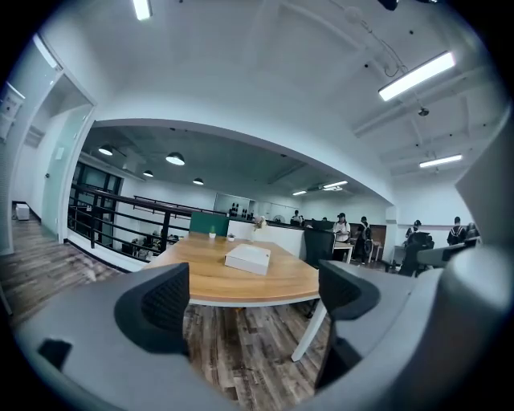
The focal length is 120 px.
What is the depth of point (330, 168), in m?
1.976
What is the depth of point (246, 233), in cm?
140.6
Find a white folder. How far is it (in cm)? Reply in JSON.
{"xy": [249, 257], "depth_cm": 67.4}
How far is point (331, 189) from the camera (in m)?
4.756
